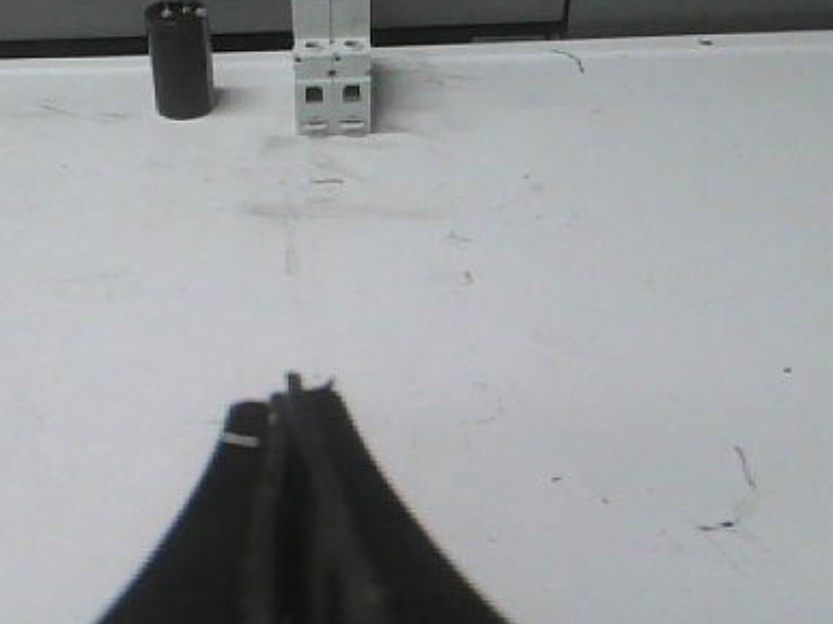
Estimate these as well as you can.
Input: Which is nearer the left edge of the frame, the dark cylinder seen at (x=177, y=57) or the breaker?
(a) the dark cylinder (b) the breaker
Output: (a) the dark cylinder
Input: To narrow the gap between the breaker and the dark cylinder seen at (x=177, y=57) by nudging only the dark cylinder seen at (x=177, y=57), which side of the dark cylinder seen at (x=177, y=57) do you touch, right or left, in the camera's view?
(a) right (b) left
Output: (b) left
